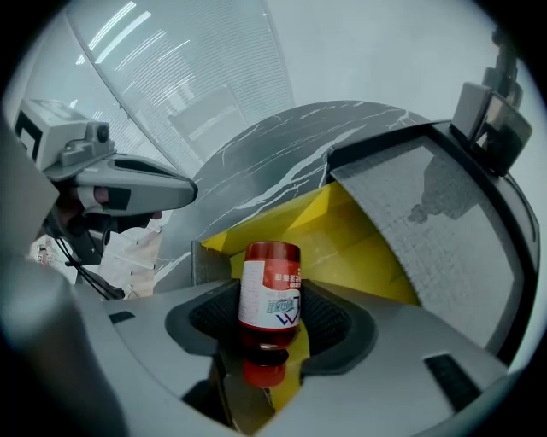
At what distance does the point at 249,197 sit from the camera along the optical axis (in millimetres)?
186

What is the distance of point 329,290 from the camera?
6.8 centimetres

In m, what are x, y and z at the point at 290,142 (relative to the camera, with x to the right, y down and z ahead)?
(0.034, -0.144, 0.232)

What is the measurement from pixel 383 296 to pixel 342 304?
71 millimetres

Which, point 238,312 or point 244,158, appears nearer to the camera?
point 238,312

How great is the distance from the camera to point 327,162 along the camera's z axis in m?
0.084

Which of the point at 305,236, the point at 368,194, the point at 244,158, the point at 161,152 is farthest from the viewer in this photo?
the point at 161,152

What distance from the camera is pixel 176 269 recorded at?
16.0cm

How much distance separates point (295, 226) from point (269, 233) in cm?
2.8

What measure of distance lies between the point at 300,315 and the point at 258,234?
3.10 inches

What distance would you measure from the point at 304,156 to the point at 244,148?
0.149 meters

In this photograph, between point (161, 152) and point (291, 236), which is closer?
point (291, 236)

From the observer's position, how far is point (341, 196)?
0.380 ft

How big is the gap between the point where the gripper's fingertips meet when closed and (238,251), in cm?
4.6

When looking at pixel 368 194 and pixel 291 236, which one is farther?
pixel 291 236

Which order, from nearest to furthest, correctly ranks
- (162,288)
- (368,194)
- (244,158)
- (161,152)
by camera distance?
(368,194), (162,288), (244,158), (161,152)

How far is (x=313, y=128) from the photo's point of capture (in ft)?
0.791

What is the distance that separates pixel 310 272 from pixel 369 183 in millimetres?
87

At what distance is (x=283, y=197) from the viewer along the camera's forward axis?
0.169 meters

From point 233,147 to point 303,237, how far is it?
0.942 feet

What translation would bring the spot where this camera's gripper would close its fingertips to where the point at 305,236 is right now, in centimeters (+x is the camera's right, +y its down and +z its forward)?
(4.0, -3.2, 2.0)

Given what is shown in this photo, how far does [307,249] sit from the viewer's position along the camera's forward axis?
0.120 metres

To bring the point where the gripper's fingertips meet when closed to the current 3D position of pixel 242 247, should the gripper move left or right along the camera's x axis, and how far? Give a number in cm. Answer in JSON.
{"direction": "left", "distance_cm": 2.6}

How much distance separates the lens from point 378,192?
0.070 meters

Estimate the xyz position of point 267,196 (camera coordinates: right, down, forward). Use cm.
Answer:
(-0.7, -2.7, 17.7)

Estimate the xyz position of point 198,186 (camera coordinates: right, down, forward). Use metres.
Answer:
(-0.158, -0.064, 0.249)

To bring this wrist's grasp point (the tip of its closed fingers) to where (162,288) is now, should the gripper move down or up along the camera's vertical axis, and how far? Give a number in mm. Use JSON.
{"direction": "down", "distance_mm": 60}
